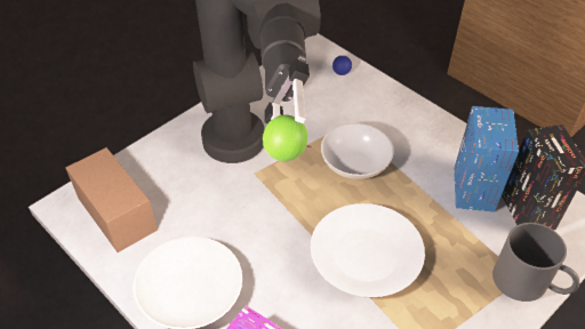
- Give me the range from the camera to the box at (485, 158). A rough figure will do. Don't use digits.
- One hundred five centimetres.
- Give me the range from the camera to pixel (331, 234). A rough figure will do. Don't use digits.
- One hundred ten centimetres.
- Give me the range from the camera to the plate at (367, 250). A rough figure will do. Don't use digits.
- One hundred eight centimetres.
